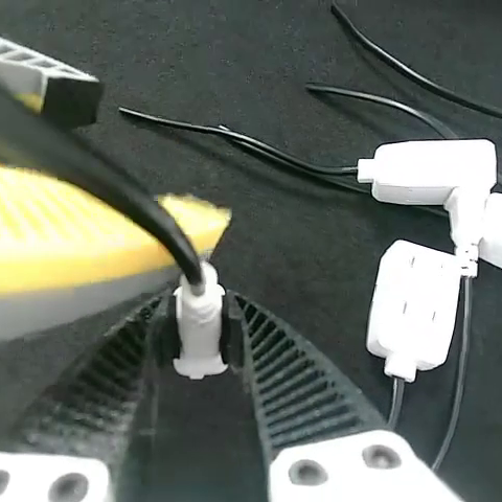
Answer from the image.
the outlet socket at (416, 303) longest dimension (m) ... 0.056
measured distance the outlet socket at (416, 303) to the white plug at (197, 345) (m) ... 0.108
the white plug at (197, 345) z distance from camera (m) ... 0.125
